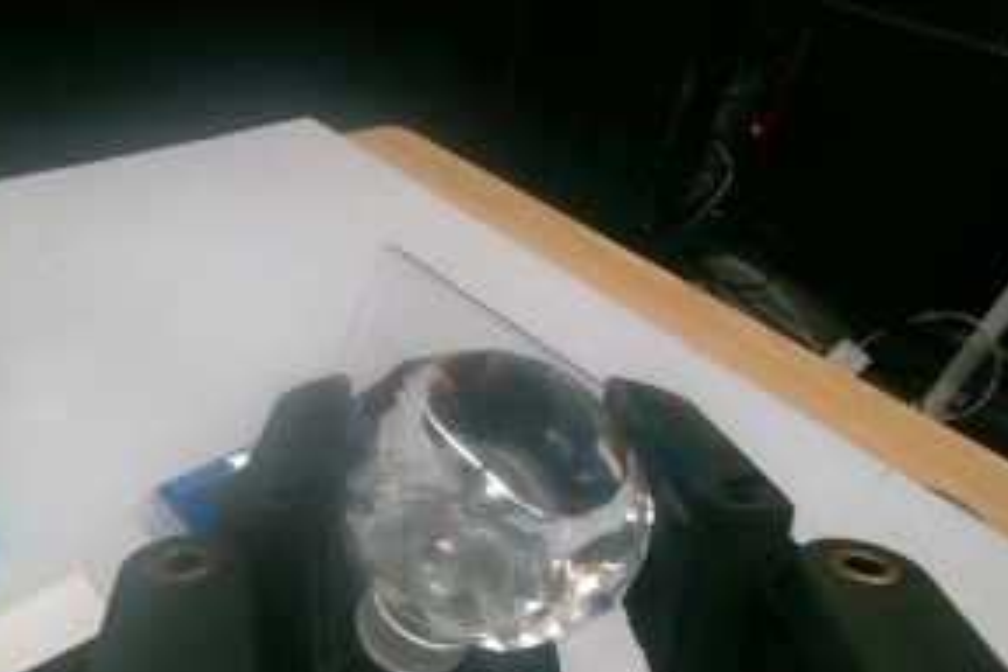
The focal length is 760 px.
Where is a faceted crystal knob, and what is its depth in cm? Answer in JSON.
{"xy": [495, 523], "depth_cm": 8.5}
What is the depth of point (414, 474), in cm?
8.8
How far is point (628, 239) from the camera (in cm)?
173.6
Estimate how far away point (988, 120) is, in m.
1.42
